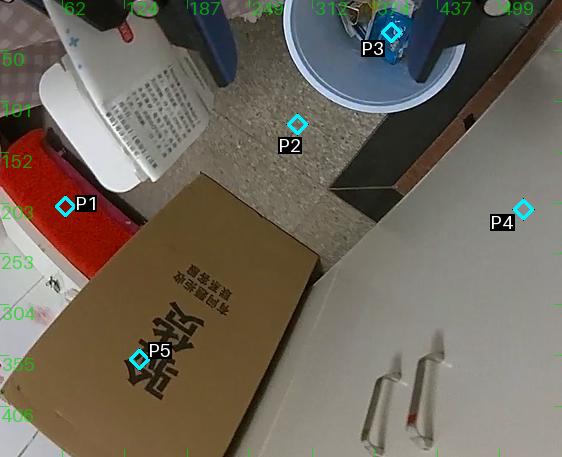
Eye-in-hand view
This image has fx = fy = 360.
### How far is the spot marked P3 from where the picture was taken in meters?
0.541 m

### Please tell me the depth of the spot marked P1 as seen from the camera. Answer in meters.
1.138 m

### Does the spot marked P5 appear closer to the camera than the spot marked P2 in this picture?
yes

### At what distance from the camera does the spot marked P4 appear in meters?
0.315 m

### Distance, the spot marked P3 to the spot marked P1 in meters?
1.191 m

